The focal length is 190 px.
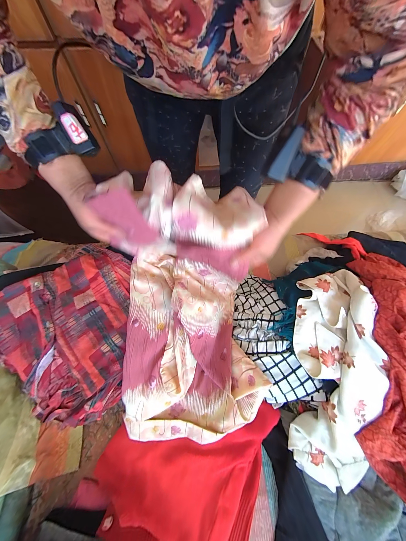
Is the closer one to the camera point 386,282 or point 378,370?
point 378,370

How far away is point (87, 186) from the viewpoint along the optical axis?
12.71 inches

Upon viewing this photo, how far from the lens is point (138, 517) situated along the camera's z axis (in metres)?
0.309

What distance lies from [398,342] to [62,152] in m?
0.629

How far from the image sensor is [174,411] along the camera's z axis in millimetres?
373

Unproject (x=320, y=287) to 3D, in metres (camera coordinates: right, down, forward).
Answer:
(0.236, 0.033, 0.385)

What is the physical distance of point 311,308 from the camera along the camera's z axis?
0.369 metres

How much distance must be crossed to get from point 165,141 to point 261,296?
475 millimetres

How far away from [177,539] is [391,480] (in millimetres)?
374

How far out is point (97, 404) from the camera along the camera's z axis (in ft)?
1.079

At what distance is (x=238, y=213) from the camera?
1.032ft

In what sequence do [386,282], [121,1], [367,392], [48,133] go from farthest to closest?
[386,282] → [367,392] → [48,133] → [121,1]

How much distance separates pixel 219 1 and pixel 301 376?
501 mm

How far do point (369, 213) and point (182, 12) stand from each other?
58.08 inches

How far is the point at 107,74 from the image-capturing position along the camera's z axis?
708mm

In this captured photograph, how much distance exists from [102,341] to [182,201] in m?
0.278

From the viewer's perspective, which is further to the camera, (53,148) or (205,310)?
(205,310)

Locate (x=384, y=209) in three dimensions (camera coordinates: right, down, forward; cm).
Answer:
(111.3, -37.3, 117.5)

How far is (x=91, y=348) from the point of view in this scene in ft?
1.088

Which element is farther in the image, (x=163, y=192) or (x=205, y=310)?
(x=205, y=310)

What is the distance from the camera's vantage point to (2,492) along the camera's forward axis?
305 millimetres

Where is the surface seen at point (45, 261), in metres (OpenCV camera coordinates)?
(-0.459, -0.028, 0.557)

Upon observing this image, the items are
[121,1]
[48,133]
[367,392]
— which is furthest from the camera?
[367,392]
